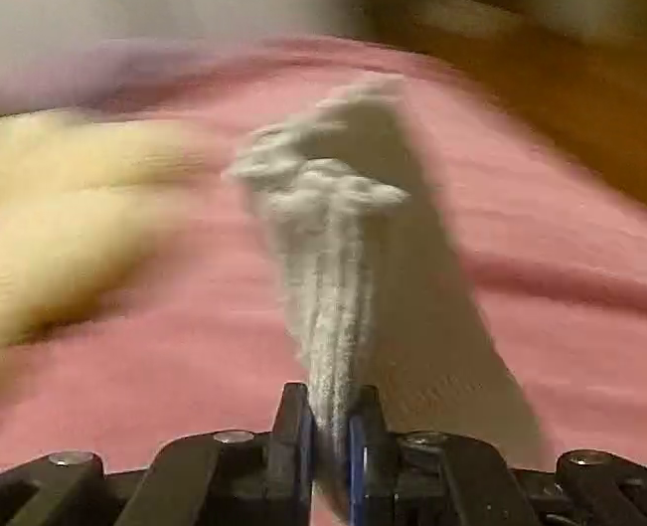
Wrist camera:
the spot at (68, 294) depth: 48.5 centimetres
range to the spot at (520, 324): 34.7 centimetres
the spot at (520, 324) → the spot at (68, 294) length: 30.1 centimetres
distance from camera to the spot at (211, 299): 47.8 centimetres
